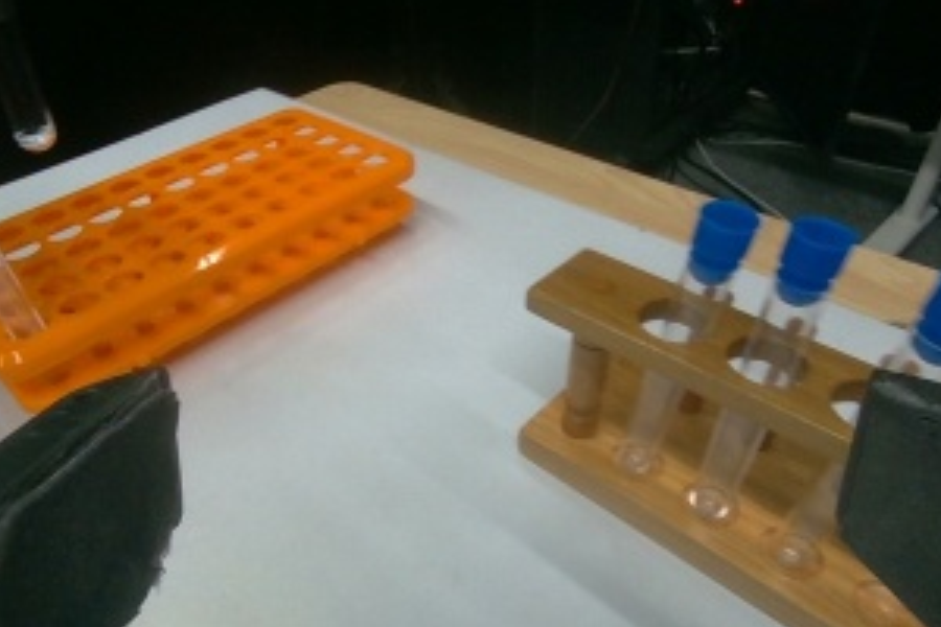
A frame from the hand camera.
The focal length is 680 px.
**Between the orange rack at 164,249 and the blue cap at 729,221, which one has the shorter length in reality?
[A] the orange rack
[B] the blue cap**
[B]

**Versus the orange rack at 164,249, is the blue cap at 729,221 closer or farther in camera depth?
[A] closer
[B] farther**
[A]

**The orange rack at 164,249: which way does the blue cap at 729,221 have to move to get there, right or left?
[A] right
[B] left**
[B]

